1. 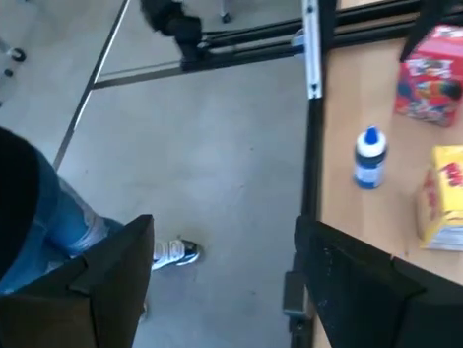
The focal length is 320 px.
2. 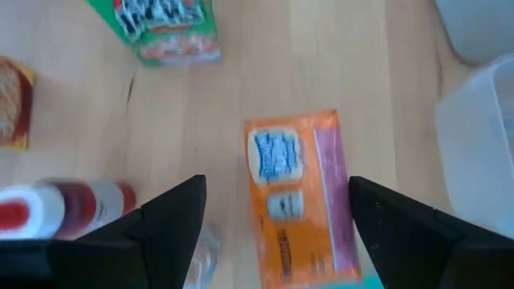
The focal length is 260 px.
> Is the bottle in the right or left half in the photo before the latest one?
right
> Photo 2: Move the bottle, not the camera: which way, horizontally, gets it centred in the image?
right
